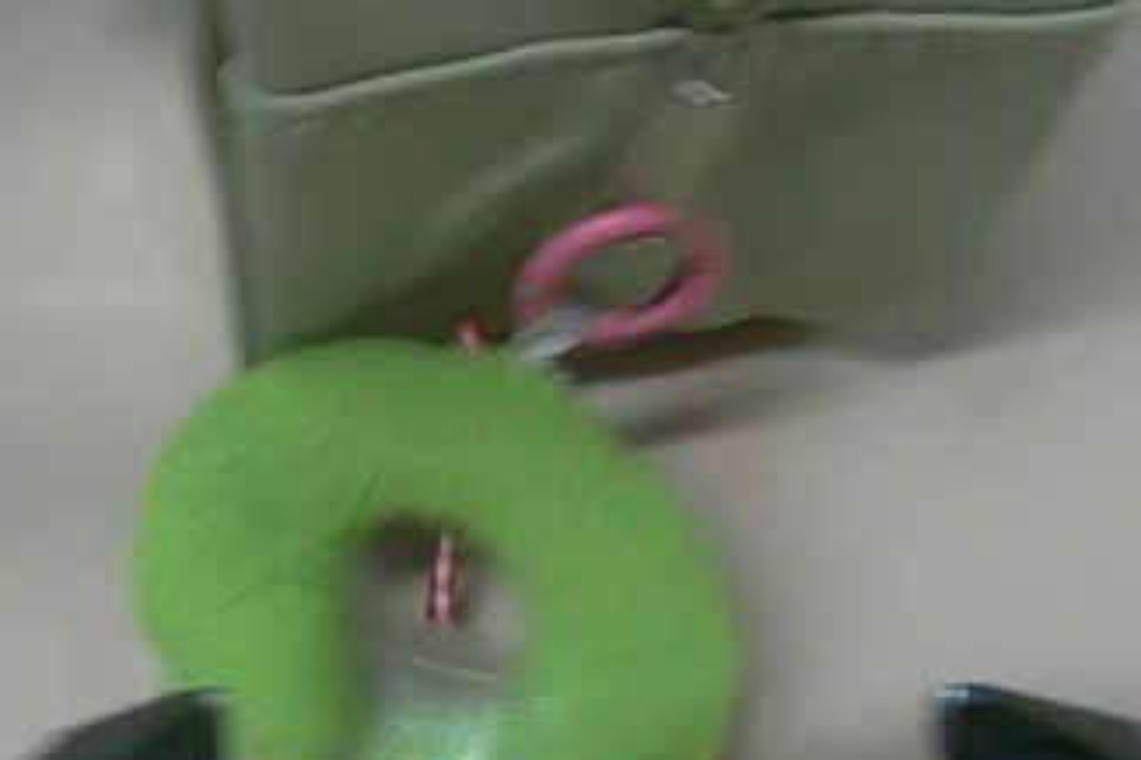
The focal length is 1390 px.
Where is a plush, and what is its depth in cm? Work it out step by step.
Position in the image: (323, 446)
Edges: (155, 467), (734, 705)
Size in pixels = sqrt((734 - 155)^2 + (705 - 467)^2) = 626 px
Real size ≈ 7.4 cm
Depth = focal length * real size / size in pixels = 1390 * 7.4 / 626 = 16.4 cm
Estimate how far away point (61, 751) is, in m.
0.087
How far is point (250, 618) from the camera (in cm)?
16.0
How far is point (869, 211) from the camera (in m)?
0.170
